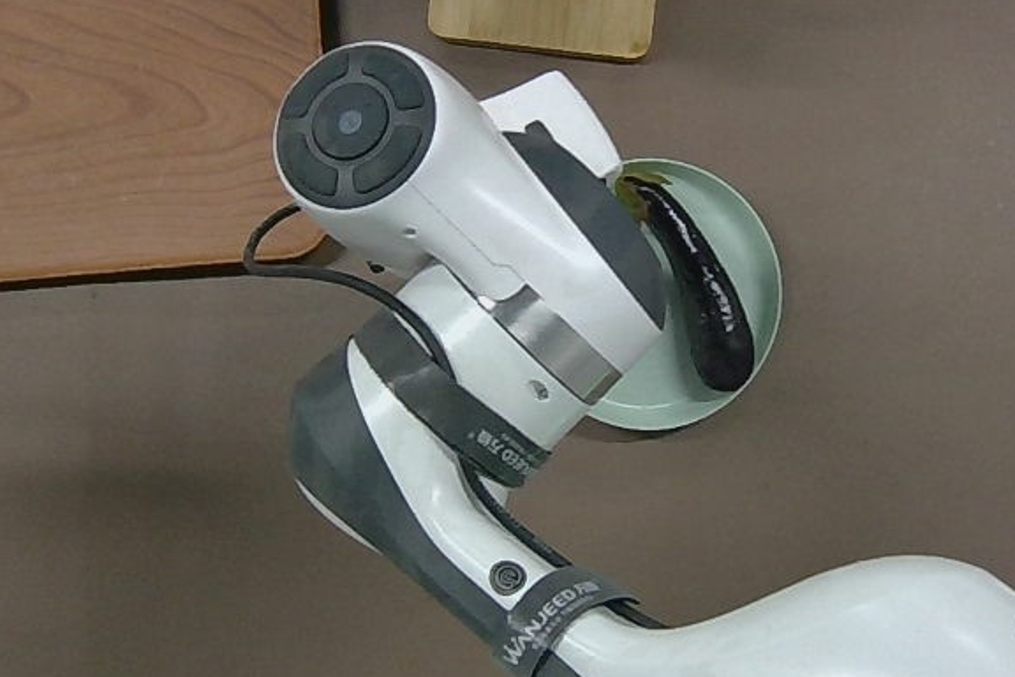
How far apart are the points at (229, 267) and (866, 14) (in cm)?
49.1
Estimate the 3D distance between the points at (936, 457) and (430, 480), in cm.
45.9
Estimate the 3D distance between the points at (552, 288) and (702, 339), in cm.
32.2
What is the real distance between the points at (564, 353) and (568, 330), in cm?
1.1
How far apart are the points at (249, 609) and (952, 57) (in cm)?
63.4
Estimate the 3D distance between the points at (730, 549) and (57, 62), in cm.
58.9
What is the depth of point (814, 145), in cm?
87.1
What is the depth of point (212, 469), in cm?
84.4
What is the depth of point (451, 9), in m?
0.865
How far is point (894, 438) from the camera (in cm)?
84.6
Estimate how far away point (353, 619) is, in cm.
83.6
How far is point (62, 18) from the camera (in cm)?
86.6
